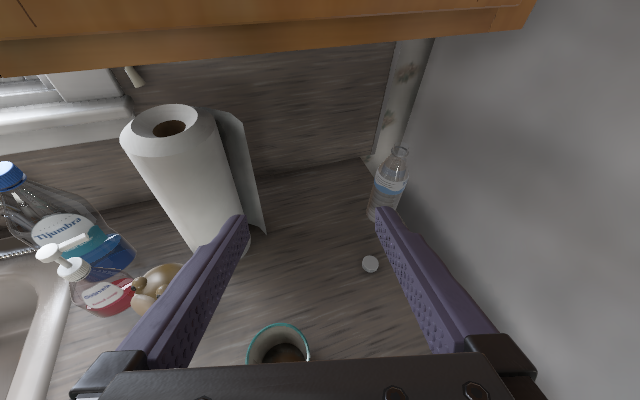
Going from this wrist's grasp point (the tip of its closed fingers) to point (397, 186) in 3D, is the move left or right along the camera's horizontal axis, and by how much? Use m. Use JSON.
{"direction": "right", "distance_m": 0.152}

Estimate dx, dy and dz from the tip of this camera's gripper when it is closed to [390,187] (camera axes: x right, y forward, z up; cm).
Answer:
(14.0, 32.9, 3.8)

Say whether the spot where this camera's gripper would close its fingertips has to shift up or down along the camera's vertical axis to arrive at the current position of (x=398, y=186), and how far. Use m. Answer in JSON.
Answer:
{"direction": "up", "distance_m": 0.040}

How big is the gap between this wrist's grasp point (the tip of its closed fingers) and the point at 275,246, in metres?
0.40

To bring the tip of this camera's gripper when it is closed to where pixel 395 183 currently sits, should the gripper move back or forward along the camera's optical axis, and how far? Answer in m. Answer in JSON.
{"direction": "forward", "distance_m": 0.321}

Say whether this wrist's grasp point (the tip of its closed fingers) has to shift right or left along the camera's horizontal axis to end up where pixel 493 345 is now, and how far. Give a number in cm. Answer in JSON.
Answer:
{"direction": "right", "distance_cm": 5.0}

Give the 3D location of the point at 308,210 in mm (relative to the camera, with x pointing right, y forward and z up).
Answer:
(-27, 611, -25)

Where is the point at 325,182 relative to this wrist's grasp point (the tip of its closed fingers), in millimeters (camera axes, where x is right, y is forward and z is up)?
(20, 506, 60)

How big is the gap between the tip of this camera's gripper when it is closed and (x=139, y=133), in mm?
272

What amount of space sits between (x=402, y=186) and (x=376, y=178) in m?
0.05

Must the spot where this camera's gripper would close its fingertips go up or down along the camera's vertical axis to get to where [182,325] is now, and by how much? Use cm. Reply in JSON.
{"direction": "down", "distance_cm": 2.7}

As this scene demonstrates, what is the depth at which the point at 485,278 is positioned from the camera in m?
0.53

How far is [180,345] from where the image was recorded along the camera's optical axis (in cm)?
8.3

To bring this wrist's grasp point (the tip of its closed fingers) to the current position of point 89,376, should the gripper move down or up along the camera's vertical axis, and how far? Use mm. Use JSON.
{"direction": "down", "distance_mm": 29}

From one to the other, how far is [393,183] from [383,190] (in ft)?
0.09

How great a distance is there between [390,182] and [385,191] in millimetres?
26

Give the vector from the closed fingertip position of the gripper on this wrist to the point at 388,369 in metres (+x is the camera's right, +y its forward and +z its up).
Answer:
(0.020, -0.113, -0.021)

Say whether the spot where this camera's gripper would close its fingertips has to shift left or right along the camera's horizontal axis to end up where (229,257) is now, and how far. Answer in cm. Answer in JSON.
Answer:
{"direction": "left", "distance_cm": 4.0}

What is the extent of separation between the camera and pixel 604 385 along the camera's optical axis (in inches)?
14.20

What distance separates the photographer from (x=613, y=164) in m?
0.31
